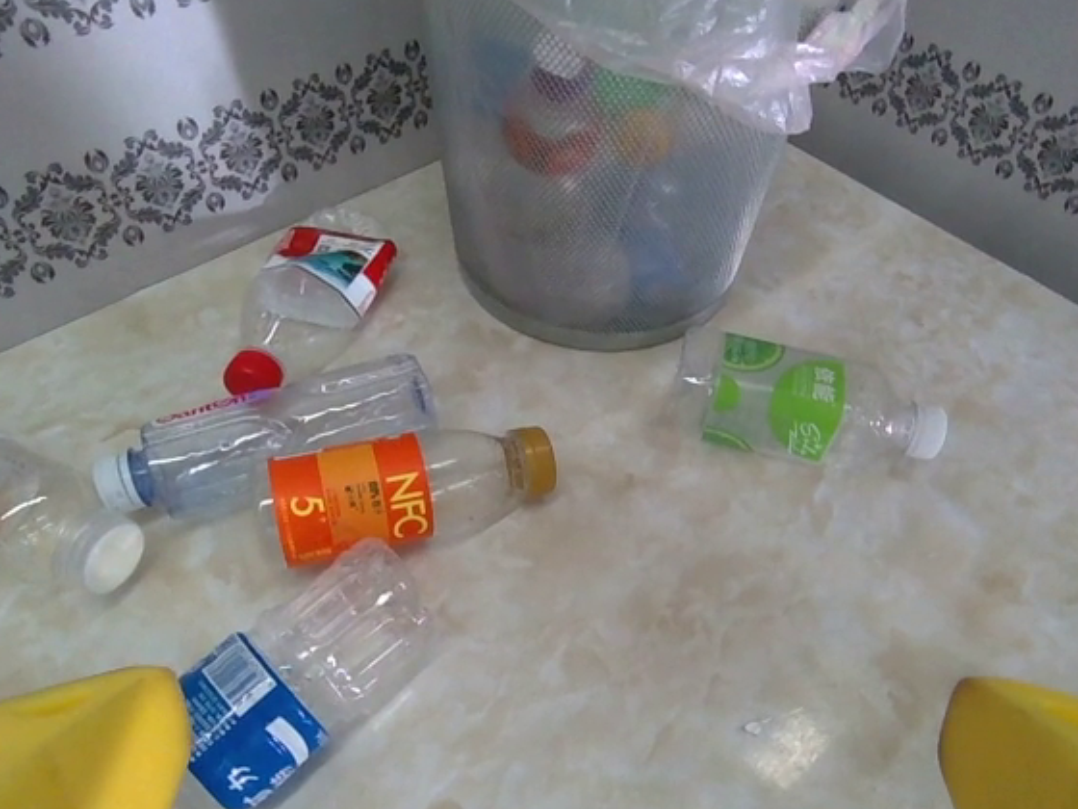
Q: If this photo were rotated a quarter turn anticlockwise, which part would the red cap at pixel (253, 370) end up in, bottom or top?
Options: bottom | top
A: bottom
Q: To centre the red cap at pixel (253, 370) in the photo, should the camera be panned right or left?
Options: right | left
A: left
